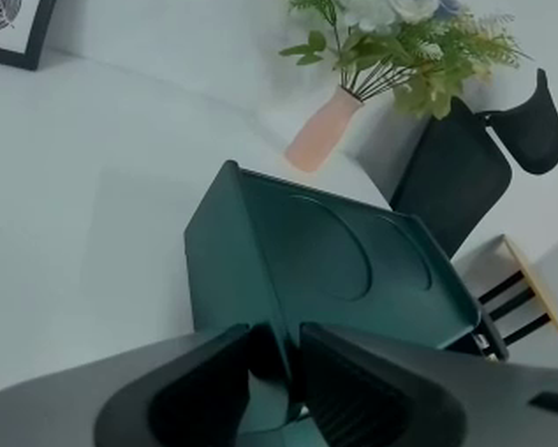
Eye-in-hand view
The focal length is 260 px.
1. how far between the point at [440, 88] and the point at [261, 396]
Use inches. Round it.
13in.
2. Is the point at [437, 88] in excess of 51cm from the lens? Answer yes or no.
No.
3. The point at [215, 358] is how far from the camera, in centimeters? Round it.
9cm.
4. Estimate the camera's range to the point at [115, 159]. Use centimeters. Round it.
20cm.
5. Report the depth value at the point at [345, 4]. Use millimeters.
207mm.
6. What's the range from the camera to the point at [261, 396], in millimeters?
113mm.
